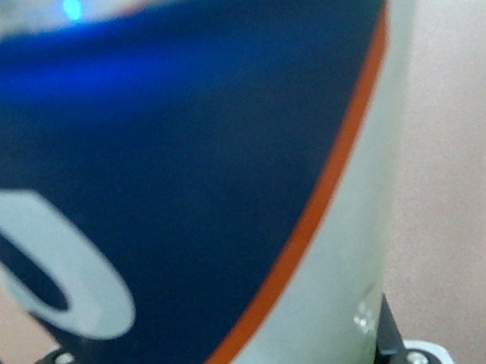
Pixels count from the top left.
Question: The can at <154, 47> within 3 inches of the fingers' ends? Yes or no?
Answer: No

